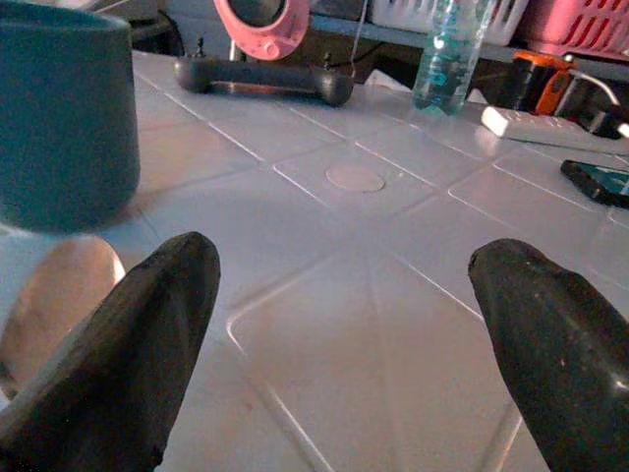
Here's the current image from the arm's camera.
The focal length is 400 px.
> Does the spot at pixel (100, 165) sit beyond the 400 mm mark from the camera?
No.
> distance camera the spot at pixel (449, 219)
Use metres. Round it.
0.26 m.
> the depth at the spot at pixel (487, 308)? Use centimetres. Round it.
9 cm.
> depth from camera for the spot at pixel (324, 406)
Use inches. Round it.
5 in.
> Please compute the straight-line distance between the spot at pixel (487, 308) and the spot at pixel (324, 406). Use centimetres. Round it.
7 cm.
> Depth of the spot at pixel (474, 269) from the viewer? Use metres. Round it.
0.10 m.
